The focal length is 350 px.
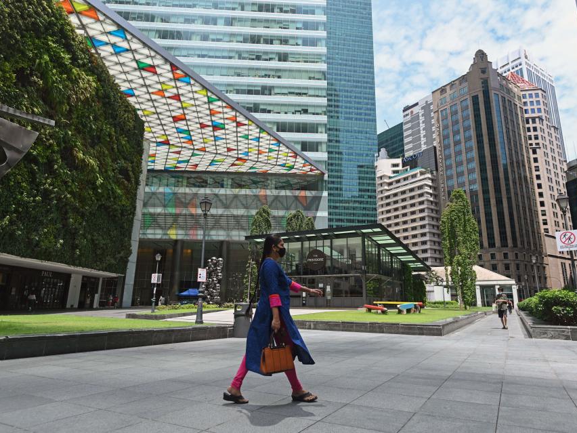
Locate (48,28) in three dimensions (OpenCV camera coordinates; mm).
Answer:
(-14606, -11480, 22019)

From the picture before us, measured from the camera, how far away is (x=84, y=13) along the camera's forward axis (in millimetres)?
25195

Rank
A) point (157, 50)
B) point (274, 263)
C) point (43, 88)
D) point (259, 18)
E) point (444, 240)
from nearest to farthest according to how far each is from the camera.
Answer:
point (274, 263)
point (43, 88)
point (157, 50)
point (444, 240)
point (259, 18)

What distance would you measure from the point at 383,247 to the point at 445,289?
4038cm

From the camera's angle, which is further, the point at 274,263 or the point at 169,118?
the point at 169,118

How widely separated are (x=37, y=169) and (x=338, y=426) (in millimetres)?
23893

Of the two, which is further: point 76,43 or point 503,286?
point 503,286

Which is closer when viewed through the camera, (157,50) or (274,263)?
(274,263)

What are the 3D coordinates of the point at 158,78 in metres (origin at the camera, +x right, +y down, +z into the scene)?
(-11.63, -12.37, 32.08)

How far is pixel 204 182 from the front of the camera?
54991 millimetres

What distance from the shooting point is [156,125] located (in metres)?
41.9

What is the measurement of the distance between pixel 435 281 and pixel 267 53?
53087mm

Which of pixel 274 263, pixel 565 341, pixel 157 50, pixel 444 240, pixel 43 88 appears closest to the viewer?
pixel 274 263

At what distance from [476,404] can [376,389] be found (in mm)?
1206

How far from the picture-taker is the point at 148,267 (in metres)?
56.3

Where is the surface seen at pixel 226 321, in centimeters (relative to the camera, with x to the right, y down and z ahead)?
(-322, 550, 1851)

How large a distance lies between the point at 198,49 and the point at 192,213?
32.2 metres

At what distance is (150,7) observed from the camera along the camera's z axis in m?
66.7

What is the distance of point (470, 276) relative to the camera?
3586cm

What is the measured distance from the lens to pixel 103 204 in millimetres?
28367

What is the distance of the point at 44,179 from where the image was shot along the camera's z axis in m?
21.6

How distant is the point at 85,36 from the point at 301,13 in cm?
5015

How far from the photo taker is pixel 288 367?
372 centimetres
